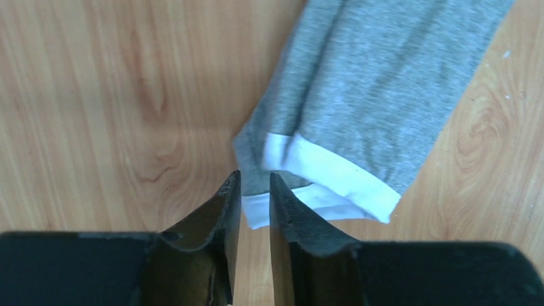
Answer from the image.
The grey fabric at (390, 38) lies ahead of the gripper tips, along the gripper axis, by 0.04 m.
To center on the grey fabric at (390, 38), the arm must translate right.
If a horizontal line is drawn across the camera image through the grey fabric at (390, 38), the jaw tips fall below it.
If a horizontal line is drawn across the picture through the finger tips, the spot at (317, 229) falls below it.
